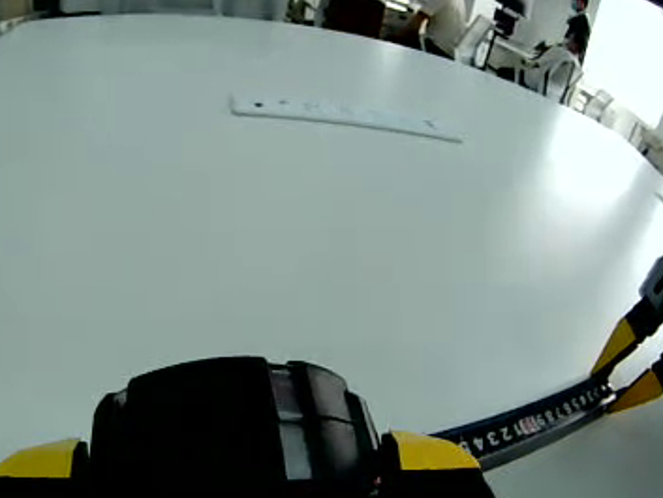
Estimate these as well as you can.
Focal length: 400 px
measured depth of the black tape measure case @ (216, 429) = 0.073m.
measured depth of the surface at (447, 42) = 3.273m.
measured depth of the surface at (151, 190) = 0.256m.
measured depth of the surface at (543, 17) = 4.886m.
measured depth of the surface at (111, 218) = 0.225m.
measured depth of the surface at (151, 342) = 0.173m.
